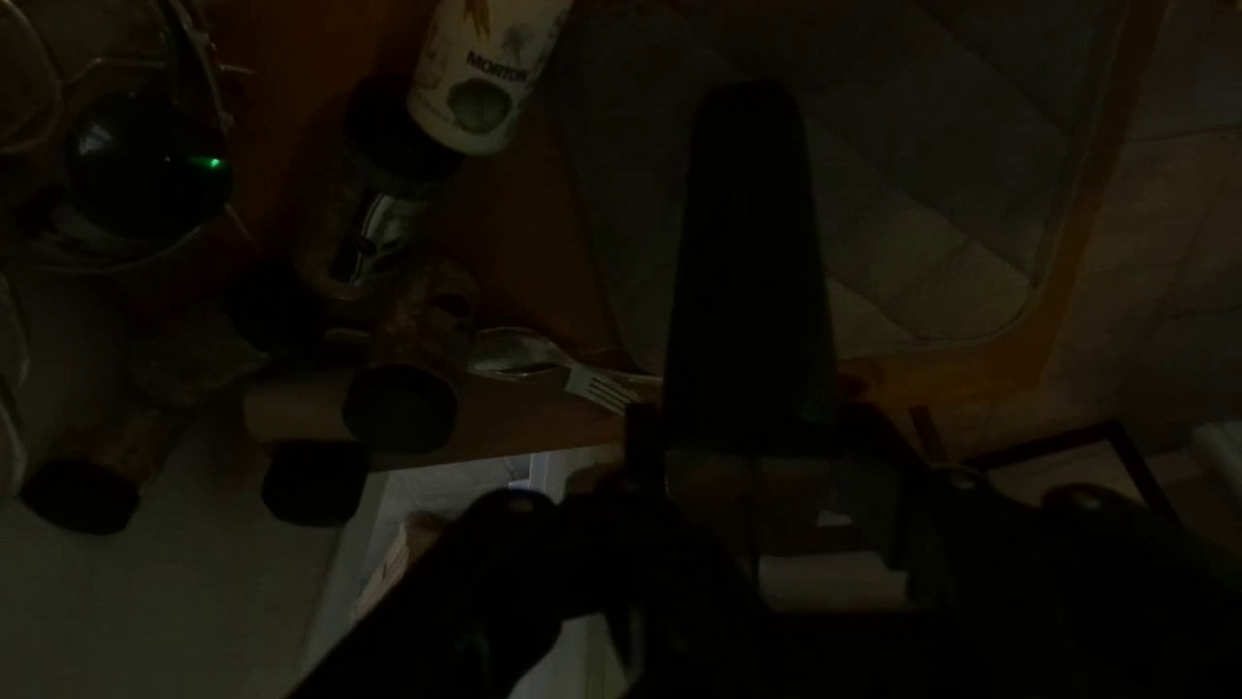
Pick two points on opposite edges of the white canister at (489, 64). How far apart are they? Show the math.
Real size ≈ 3.8 cm
Endpoints: (426, 37), (534, 84)
Size in the image = √((534 − 426)² + (84 − 37)²) = 118 px
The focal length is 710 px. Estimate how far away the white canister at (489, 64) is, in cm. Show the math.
Distance from the camera = focal length × real size ÷ size in the image = 710 × 3.8 ÷ 118 = 22.9 cm
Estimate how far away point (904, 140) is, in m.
0.289
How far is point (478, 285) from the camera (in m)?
0.350
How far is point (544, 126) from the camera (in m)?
0.291
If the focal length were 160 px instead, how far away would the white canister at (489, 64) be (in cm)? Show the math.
Distance from the camera = focal length × real size ÷ size in the image = 160 × 3.8 ÷ 118 = 5.2 cm
